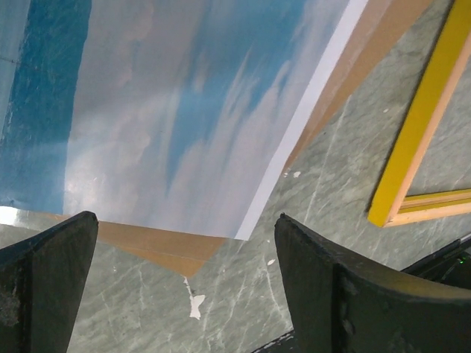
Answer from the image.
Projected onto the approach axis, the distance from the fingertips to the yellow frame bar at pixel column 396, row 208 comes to 9.7 cm.
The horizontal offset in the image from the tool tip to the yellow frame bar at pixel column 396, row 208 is 20.0 cm right.
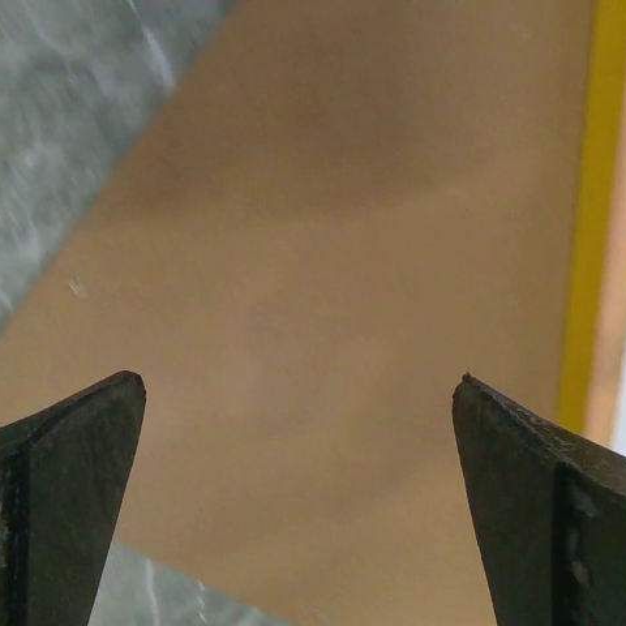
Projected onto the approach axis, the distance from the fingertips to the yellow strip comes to 11.6 cm.
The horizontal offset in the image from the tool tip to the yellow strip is 10.5 cm right.
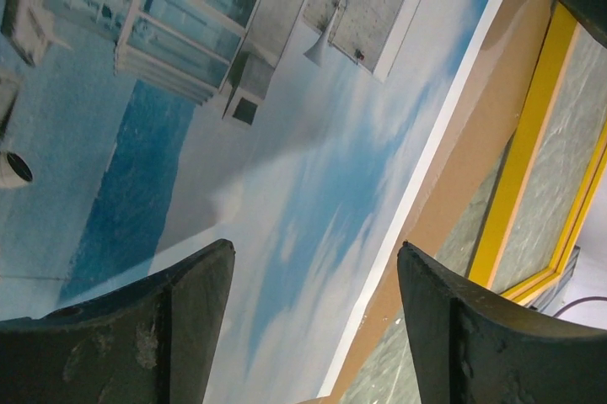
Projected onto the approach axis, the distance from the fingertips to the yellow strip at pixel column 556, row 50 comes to 21.6 cm.
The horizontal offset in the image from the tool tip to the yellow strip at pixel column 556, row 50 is 19.8 cm right.
